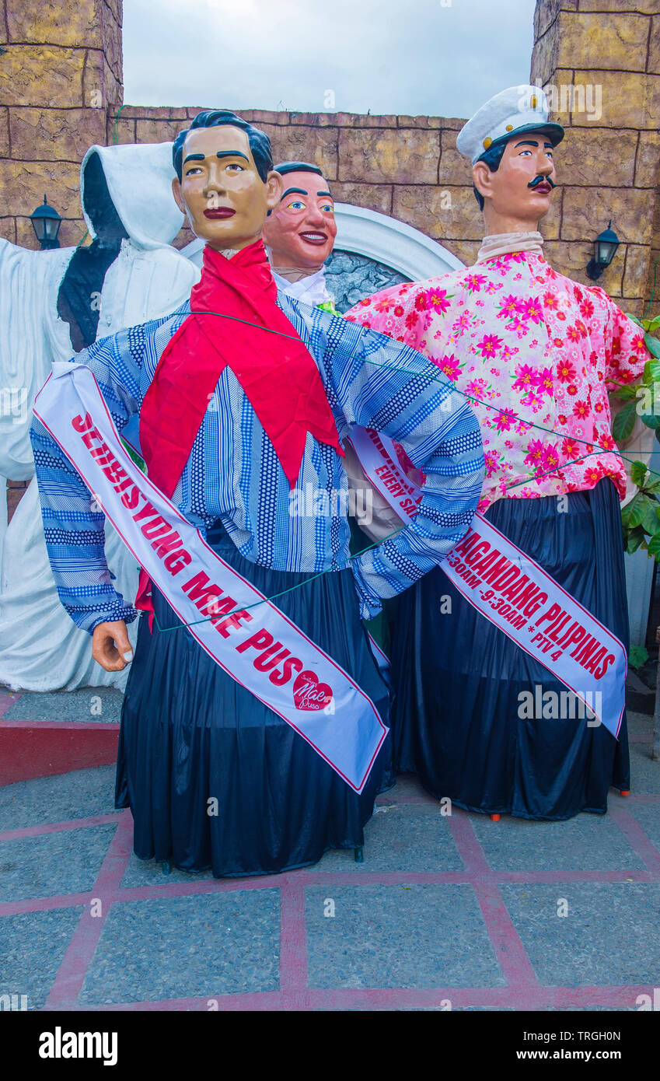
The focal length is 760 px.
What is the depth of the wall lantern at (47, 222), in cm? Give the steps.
Edge pixels: (43, 199), (60, 246)
Real size ~ 24.2 cm
Apparent size = sqrt((60 - 43)**2 + (246 - 199)**2) = 50 px
Depth = focal length * real size / apparent size = 760 * 24.2 / 50 = 367.8 cm
